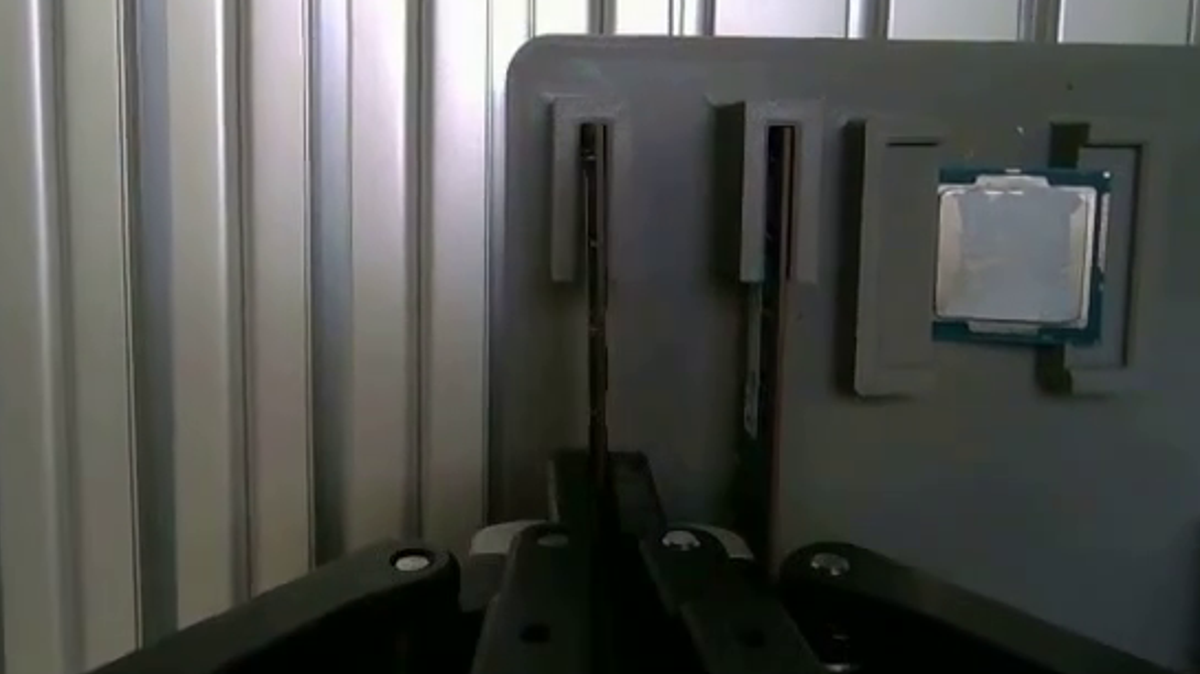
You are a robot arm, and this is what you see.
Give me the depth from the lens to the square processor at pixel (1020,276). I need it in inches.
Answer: About 7.1 inches from the camera.
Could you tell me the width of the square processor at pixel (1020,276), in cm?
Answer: Around 3.3 centimetres, I'd say.
